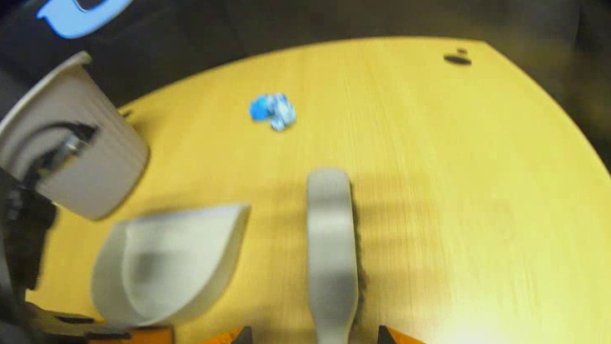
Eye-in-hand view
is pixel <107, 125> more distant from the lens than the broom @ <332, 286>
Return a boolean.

True

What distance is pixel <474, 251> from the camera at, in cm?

18.6cm

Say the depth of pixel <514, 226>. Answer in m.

0.190m

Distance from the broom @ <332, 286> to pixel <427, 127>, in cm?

24.2cm

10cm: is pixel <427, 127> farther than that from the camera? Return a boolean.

True

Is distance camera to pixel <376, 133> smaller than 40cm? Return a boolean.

True

